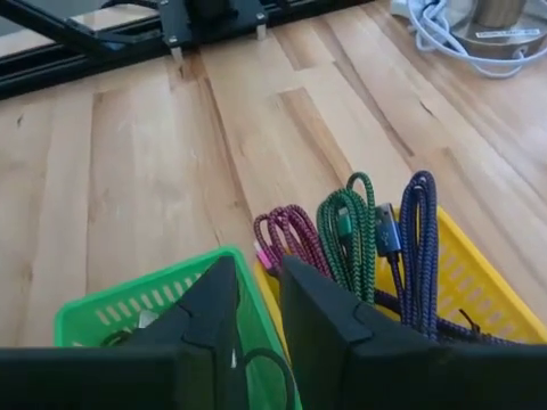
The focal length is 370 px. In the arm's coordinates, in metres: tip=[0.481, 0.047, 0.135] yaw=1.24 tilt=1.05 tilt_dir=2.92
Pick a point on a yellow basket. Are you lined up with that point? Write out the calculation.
Yellow basket: at (474, 290)
Going straight down, the gripper lands at: (277, 355)
Error right in the image ≈ 0.103 m
Error up in the image ≈ 0.032 m
Image right, in the arm's axes = (cos(yaw), sin(yaw)) = (cos(1.24), sin(1.24)) = (0.325, 0.946)
Image up, in the arm's axes = (-sin(yaw), cos(yaw)) = (-0.946, 0.325)
Move = error right × image right + error up × image up = 0.103 × (0.325, 0.946) + 0.032 × (-0.946, 0.325) = (0.003, 0.108) m
Target = tip + move = (0.481, 0.047) + (0.003, 0.108) = (0.484, 0.155) m
Length of the move = √(0.003² + 0.108²) = 0.108 m
Lined up (within 0.02 m)? 0.108 ≥ 0.02, so no
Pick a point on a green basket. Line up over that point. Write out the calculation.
Green basket: at (99, 314)
Going straight down, the gripper lands at: (277, 355)
Error right in the image ≈ -0.103 m
Error up in the image ≈ 0.033 m
Image right, in the arm's axes = (cos(yaw), sin(yaw)) = (cos(1.24), sin(1.24)) = (0.325, 0.946)
Image up, in the arm's axes = (-sin(yaw), cos(yaw)) = (-0.946, 0.325)
Move = error right × image right + error up × image up = -0.103 × (0.325, 0.946) + 0.033 × (-0.946, 0.325) = (-0.065, -0.087) m
Target = tip + move = (0.481, 0.047) + (-0.065, -0.087) = (0.416, -0.040) m
Length of the move = √((-0.065)² + (-0.087)²) = 0.109 m
Lined up before the move (within 0.02 m)? 0.109 ≥ 0.02, so no
